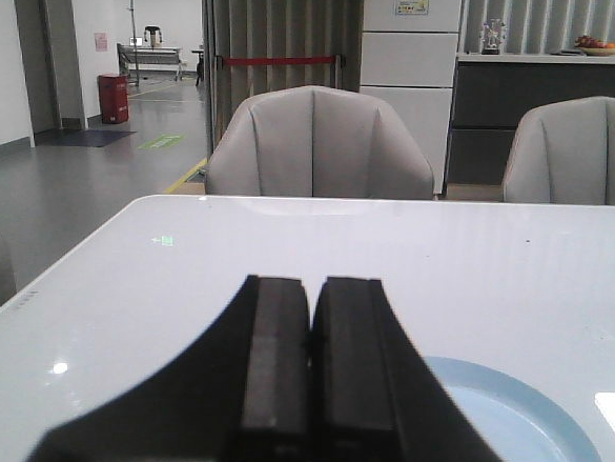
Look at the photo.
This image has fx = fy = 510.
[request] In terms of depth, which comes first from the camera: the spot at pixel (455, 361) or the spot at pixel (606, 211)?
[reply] the spot at pixel (455, 361)
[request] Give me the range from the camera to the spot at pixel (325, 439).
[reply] 7.3 centimetres
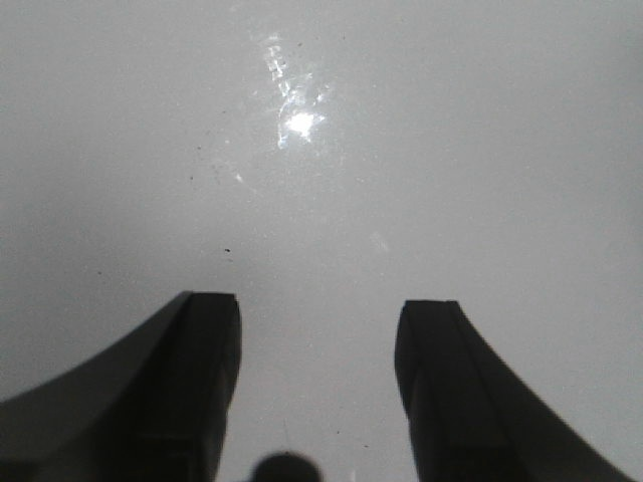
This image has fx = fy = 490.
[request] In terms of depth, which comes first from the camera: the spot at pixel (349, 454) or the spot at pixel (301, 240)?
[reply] the spot at pixel (349, 454)
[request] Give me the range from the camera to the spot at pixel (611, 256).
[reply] 28.5 centimetres
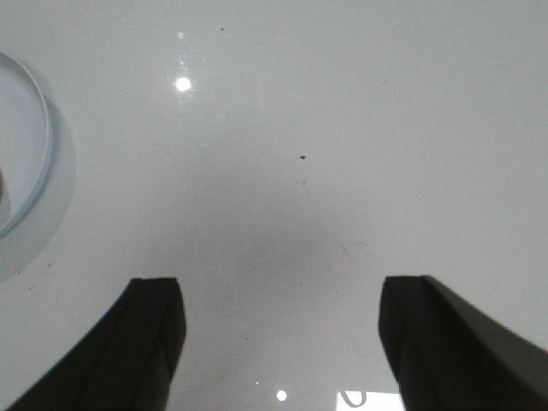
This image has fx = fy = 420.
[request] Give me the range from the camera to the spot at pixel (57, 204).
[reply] 33.1 centimetres
